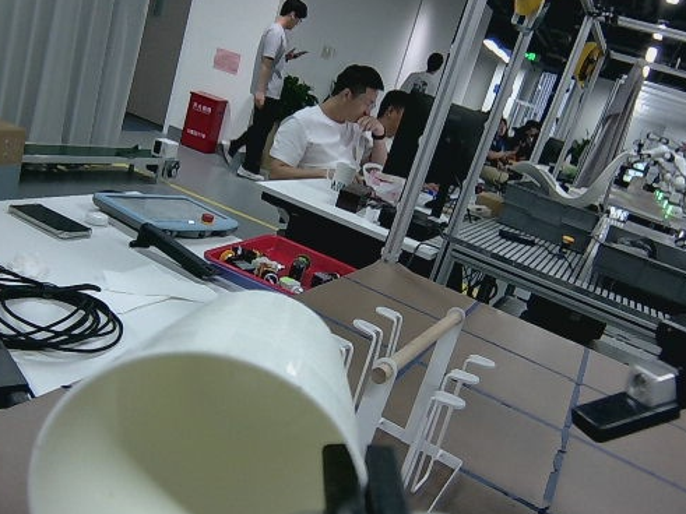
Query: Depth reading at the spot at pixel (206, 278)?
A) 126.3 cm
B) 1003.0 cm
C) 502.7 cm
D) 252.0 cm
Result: A)
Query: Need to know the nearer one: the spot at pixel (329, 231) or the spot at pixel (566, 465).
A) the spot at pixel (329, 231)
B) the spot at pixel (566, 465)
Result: B)
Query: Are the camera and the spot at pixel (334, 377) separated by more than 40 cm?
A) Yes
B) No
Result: B)
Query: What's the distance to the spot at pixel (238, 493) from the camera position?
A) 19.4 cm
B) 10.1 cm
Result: A)
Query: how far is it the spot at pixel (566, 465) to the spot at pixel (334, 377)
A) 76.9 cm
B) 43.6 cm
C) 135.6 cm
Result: A)
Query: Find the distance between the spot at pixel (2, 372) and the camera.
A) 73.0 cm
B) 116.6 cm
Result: A)
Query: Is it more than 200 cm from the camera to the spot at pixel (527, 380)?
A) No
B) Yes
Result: A)
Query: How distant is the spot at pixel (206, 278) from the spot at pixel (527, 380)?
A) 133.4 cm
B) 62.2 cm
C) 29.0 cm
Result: B)
